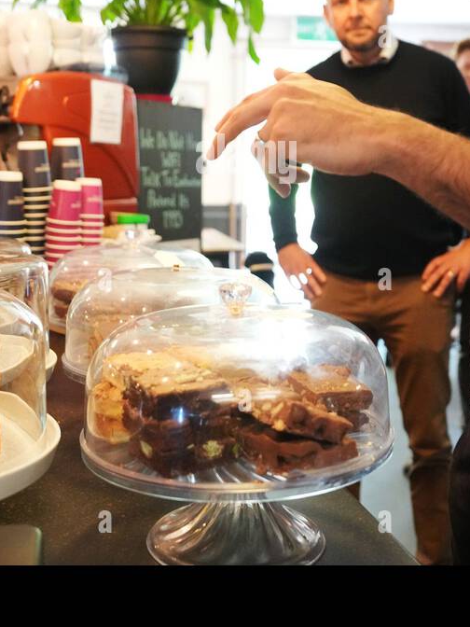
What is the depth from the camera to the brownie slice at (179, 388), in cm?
103.4
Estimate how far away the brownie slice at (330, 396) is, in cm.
110.4
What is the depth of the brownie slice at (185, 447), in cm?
100.6
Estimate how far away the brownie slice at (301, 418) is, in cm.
102.0
